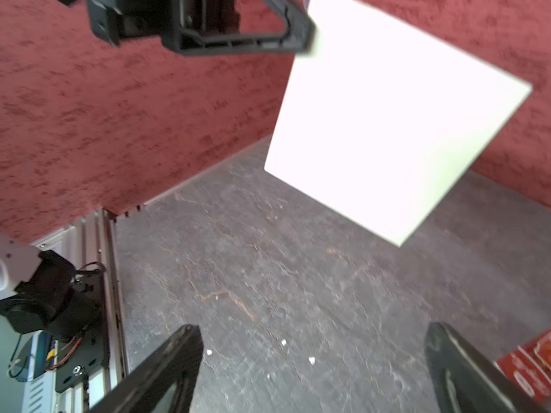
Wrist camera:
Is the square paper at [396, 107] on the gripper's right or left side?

right

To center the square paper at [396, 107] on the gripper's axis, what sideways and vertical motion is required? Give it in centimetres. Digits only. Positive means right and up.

5, 6

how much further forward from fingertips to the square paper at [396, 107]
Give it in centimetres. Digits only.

9

